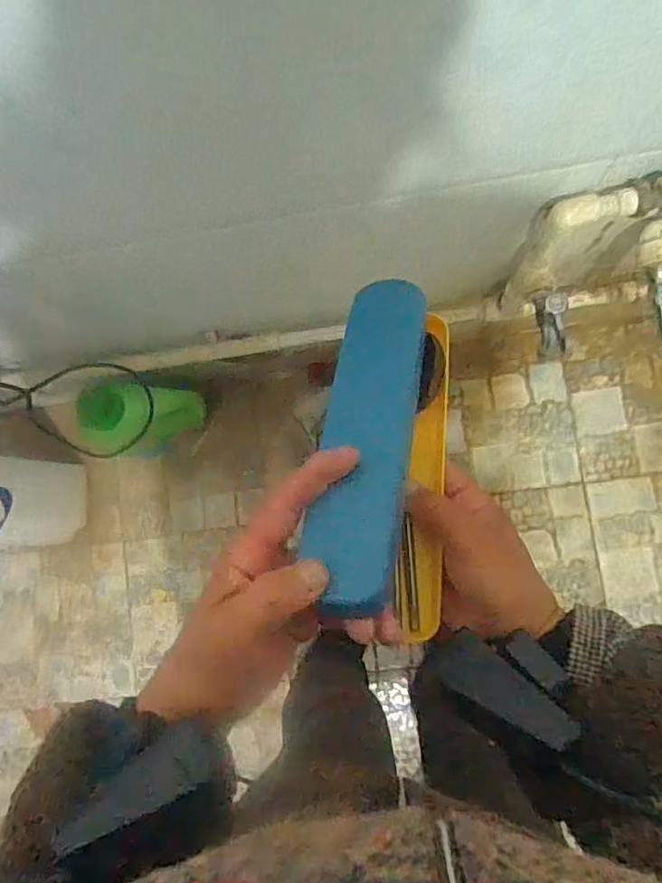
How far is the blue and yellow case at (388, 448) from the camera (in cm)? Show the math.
Opposite edges: (379, 281), (367, 616)
True size ≈ 18.5 cm
Size in pixels = sqrt((379 - 367)^2 + (616 - 281)^2) = 335 px
Focal length ≈ 570 px
Distance from the camera = focal length * true size / size in pixels = 570 * 18.5 / 335 = 31.5 cm
